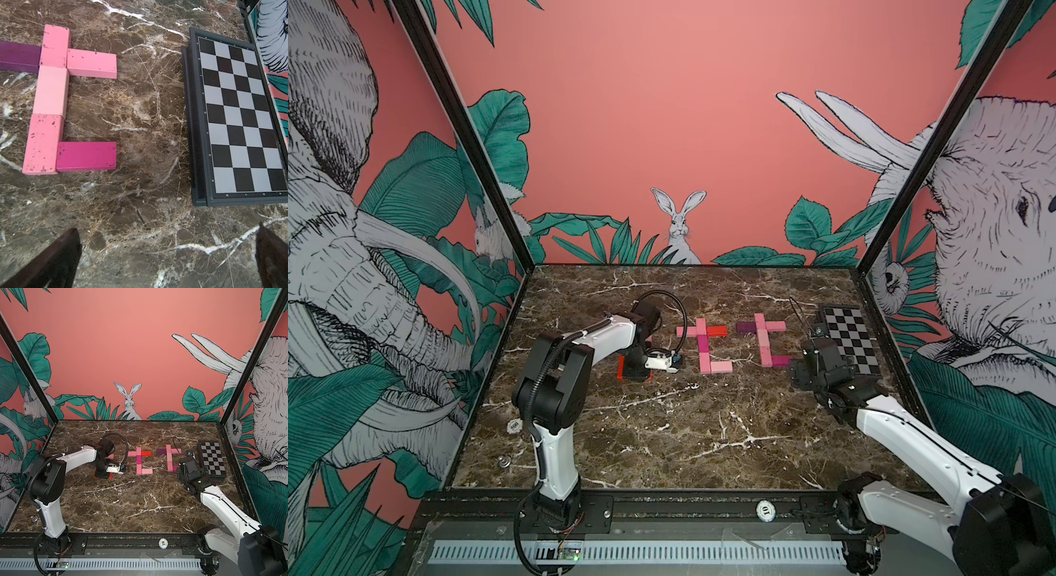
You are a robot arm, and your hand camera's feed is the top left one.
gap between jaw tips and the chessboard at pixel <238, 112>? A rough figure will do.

21 centimeters from the fingertips.

